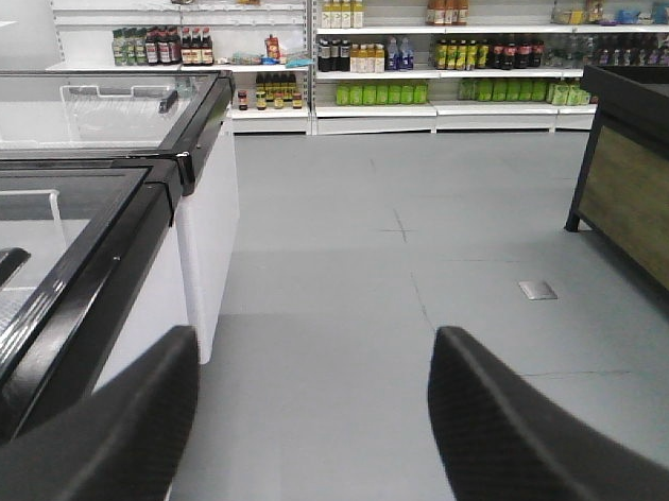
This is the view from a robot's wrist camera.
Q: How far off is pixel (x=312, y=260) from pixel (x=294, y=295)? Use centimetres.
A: 27.0
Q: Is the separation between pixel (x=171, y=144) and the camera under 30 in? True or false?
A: false
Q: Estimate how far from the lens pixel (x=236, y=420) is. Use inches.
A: 58.2
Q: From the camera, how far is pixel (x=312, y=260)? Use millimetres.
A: 2242
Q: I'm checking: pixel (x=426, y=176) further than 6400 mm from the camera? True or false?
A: false
